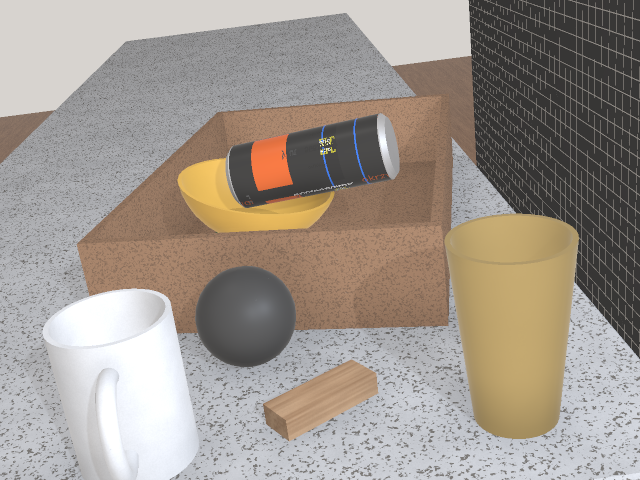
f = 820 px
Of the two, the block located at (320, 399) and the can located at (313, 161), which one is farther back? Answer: The can
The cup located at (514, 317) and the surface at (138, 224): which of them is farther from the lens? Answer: The surface at (138, 224)
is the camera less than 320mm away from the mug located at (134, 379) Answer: No
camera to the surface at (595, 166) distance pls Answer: 1464mm
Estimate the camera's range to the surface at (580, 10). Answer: 1435mm
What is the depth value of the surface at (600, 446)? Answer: 433mm
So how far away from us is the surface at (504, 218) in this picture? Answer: 456mm
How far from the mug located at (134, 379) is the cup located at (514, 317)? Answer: 195mm
